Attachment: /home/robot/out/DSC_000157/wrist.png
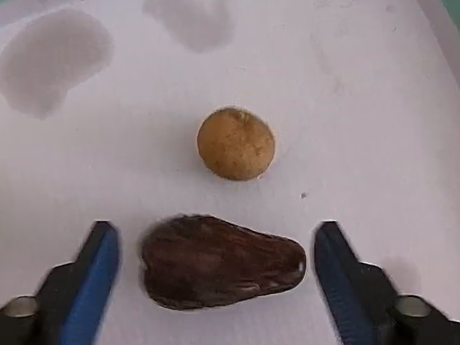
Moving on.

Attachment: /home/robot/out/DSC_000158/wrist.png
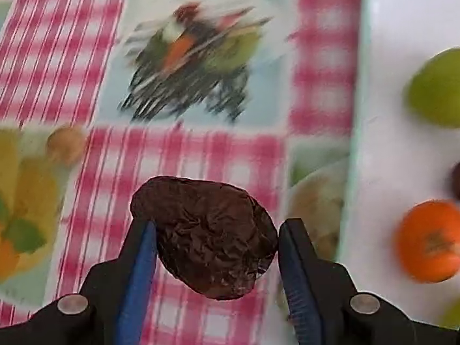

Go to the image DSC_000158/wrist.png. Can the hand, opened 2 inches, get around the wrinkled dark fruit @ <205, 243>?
Yep.
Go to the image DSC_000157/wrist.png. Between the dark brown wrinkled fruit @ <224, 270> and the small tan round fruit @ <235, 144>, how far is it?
I get 1.6 inches.
